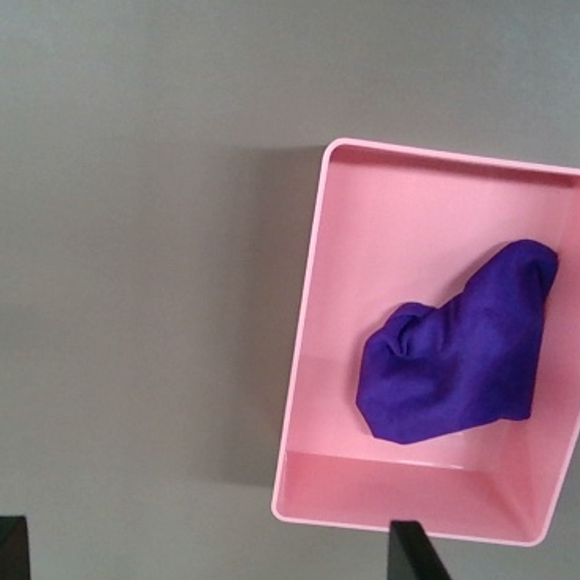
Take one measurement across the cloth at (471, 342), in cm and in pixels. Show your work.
Actual size ≈ 14.0 cm
Endpoints: (382, 326), (538, 355)
Size in the image = sqrt((538 - 382)^2 + (355 - 326)^2) = 159 px
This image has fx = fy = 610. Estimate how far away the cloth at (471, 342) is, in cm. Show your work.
Distance = focal length * actual size / size in the image = 610 * 14.0 / 159 = 53.7 cm
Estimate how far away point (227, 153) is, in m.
0.524
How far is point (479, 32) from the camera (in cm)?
49.0
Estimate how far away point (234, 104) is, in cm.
51.1
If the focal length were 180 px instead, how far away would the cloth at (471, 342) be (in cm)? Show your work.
Distance = focal length * actual size / size in the image = 180 * 14.0 / 159 = 15.8 cm
